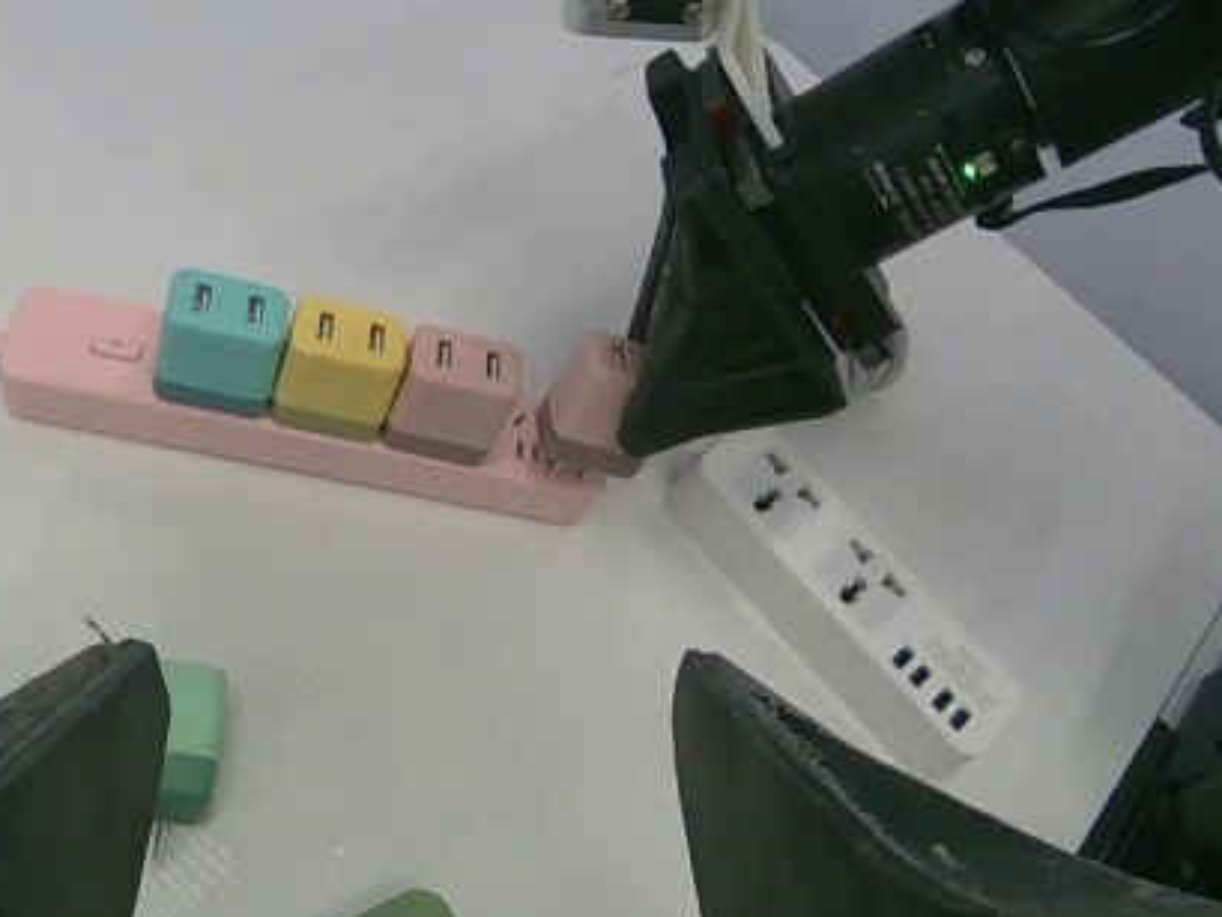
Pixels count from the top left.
Q1. In a swap of the teal plug @ (222, 324) and the white power strip @ (775, 527), is the white power strip @ (775, 527)'s trip across the image toward the right or left? Answer in JSON.
A1. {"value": "left"}

Q2. Hauling the pink power strip @ (76, 359) over to the white power strip @ (775, 527), which side of the pink power strip @ (76, 359) is the leading side, right or left? Answer in JSON.
A2. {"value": "right"}

Q3. Suppose two copies of the pink power strip @ (76, 359) slid sideways at the same speed in opposite directions. Which way, right or left, is the one that exits the photo first going? Answer in JSON.
A3. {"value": "left"}

